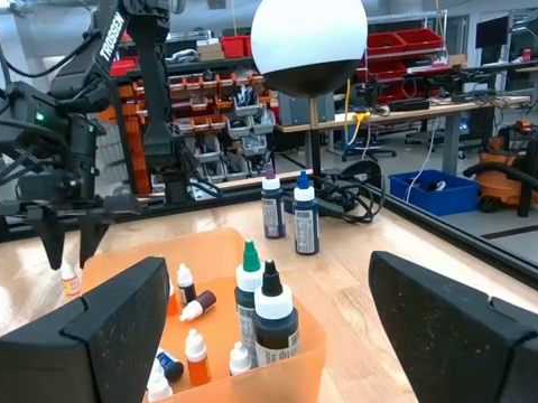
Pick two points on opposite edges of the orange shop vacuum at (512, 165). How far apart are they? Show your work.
Physical size ~ 59.5 cm
Edges: (501, 129), (528, 212)
Size in the image = sqrt((528 - 501)**2 + (212 - 129)**2) = 87 px
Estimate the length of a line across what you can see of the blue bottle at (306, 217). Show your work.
Physical size ~ 11.2 cm
Edges: (306, 175), (306, 254)
Size in the image = 254 - 175 = 79 px
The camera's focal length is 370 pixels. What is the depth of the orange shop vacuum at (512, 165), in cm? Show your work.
Distance from the camera = focal length * physical size / size in the image = 370 * 59.5 / 87 = 253.0 cm
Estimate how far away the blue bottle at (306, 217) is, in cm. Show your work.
Distance from the camera = focal length * physical size / size in the image = 370 * 11.2 / 79 = 52.5 cm
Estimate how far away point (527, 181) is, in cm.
231.2
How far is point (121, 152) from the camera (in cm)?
265.2
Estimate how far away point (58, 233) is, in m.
0.487
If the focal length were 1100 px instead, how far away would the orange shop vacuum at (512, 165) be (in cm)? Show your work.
Distance from the camera = focal length * physical size / size in the image = 1100 * 59.5 / 87 = 752.3 cm
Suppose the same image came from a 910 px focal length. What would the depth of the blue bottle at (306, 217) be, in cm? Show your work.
Distance from the camera = focal length * physical size / size in the image = 910 * 11.2 / 79 = 129.0 cm
